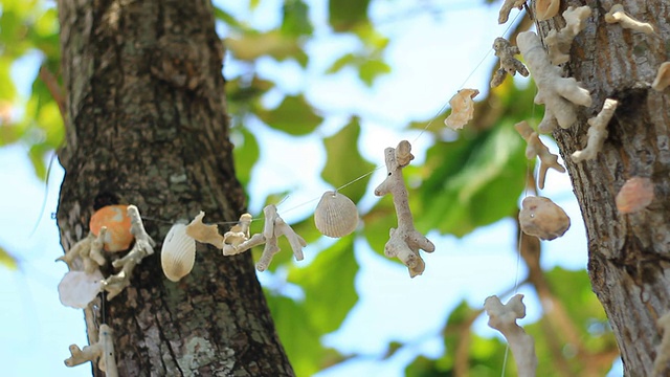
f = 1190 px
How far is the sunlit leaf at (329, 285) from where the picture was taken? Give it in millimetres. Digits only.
1480

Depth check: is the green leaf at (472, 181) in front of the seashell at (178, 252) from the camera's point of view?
no

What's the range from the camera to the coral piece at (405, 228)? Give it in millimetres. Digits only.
831

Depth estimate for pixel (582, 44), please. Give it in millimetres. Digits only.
820

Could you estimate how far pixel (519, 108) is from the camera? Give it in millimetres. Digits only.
1474

